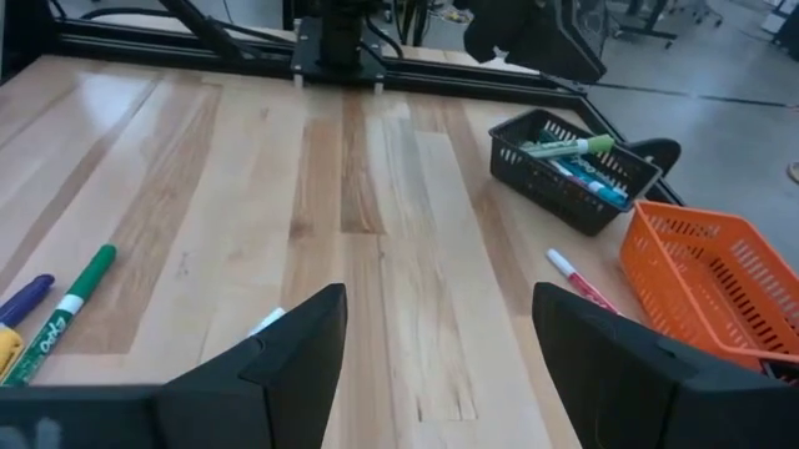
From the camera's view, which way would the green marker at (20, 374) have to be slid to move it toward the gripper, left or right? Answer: Right.
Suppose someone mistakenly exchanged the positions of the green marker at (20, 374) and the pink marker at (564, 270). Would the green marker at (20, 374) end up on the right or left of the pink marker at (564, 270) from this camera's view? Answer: Right.
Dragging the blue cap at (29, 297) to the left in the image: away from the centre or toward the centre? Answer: Away from the centre.
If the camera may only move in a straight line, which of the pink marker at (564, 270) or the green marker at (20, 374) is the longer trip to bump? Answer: The pink marker.
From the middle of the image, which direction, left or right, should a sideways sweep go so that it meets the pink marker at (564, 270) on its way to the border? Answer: Right.
